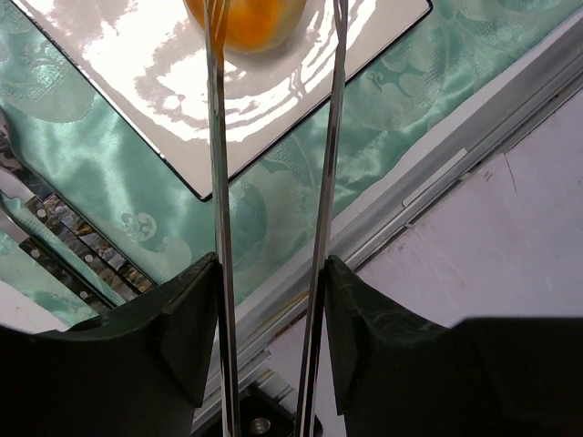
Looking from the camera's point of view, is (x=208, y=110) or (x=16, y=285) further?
(x=16, y=285)

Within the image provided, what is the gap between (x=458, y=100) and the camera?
0.291 metres

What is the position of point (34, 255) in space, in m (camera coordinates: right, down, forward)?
(-0.186, 0.025, 0.262)

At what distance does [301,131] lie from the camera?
0.274 meters

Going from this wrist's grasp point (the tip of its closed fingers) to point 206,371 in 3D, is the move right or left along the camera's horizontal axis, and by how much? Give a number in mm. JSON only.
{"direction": "left", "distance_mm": 21}

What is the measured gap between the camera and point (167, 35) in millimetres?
233

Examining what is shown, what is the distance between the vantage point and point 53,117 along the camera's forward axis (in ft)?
0.806

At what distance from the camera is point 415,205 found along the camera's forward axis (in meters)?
0.316

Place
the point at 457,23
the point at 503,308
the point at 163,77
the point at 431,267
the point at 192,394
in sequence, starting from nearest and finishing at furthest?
the point at 192,394 < the point at 163,77 < the point at 457,23 < the point at 431,267 < the point at 503,308

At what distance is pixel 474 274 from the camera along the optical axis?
0.345 m

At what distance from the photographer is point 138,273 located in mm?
284

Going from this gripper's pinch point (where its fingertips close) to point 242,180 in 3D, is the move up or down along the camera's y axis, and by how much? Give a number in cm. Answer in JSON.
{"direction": "up", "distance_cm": 4.9}

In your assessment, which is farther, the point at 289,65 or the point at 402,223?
the point at 402,223

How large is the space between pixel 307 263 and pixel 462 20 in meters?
0.229

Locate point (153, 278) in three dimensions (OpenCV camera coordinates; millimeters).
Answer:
(-108, 46, 294)

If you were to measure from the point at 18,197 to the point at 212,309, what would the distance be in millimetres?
210

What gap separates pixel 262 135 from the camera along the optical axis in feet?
0.853

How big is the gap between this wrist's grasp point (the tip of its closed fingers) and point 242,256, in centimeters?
15.3

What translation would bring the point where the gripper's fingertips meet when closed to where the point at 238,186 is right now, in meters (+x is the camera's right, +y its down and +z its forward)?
(-0.031, -0.045, 0.131)

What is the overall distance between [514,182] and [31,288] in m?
0.419

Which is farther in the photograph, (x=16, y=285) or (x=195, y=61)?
(x=16, y=285)

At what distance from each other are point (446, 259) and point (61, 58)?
0.348 m

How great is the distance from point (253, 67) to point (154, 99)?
72 mm

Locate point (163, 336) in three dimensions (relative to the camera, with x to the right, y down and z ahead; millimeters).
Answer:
(-27, 26, 81)

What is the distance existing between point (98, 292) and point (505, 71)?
14.89 inches

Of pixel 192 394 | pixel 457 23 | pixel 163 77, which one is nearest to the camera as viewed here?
pixel 192 394

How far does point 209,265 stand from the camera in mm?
128
